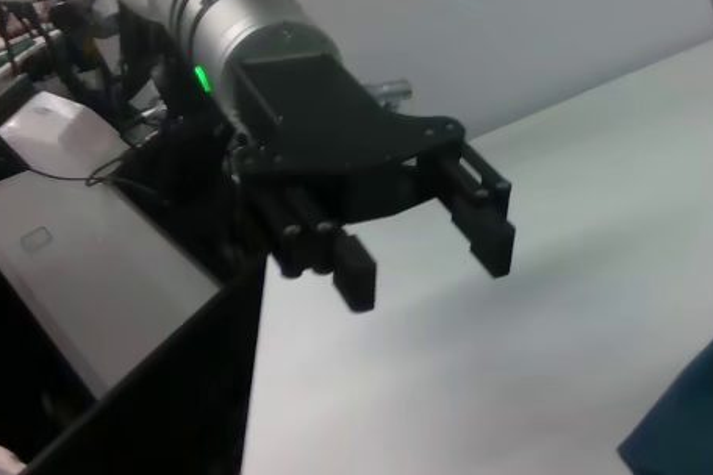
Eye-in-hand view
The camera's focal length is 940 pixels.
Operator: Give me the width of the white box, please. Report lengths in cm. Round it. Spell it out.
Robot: sixteen centimetres
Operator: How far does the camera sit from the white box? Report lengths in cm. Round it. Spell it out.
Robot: one hundred sixty-four centimetres
